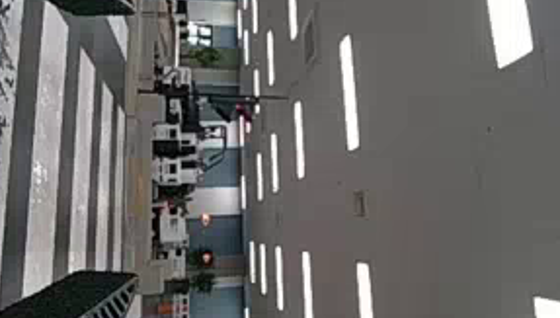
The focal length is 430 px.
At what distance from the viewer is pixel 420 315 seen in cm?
318.9

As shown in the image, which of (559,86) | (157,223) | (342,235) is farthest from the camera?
(157,223)

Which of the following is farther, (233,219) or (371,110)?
(233,219)

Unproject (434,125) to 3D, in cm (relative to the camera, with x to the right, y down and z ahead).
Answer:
(108.8, -23.5, 293.7)

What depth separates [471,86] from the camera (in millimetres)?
2500

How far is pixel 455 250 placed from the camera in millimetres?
2710

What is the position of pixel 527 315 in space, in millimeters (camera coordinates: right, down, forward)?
(1244, 784, 2096)

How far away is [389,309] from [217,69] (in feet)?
36.58

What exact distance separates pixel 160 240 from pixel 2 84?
22.660ft

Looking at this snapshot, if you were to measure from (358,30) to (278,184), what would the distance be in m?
4.80

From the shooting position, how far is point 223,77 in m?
13.58

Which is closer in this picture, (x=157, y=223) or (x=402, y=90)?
(x=402, y=90)

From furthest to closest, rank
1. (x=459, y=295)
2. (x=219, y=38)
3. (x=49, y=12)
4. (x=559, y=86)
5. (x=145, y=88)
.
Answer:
(x=219, y=38) → (x=145, y=88) → (x=49, y=12) → (x=459, y=295) → (x=559, y=86)

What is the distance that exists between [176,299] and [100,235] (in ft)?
32.22

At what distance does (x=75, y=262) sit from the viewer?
3.88 meters

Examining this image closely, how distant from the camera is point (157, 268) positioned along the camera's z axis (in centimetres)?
647.6

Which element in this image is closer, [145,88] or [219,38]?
[145,88]

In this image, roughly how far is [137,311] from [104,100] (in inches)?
162.33

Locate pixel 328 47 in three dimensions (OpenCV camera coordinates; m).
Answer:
(0.627, -1.426, 5.346)

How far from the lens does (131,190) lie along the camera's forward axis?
21.908ft

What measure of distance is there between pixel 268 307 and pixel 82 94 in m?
7.24

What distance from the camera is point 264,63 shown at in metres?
9.99

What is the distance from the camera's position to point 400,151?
3.45m
